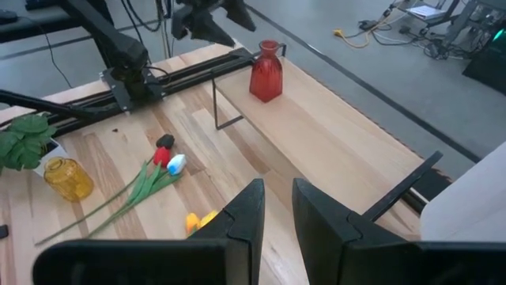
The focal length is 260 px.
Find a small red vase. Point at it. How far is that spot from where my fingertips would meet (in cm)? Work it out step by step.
Where the fingertips would meet: pixel (278, 187), depth ≈ 10.9 cm
Small red vase: pixel (266, 82), depth ≈ 50.1 cm
Ahead = object depth − fingertip depth = 50.1 − 10.9 = 39.2 cm
Right of the fingertips ≈ 1.3 cm
Down from the fingertips ≈ -13.8 cm
Straight-line distance = √(ahead² + right² + down²) = √(39.2² + 1.3² + (-13.8)²) = 41.6 cm
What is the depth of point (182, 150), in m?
0.630
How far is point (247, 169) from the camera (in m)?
0.601
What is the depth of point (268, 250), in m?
0.485
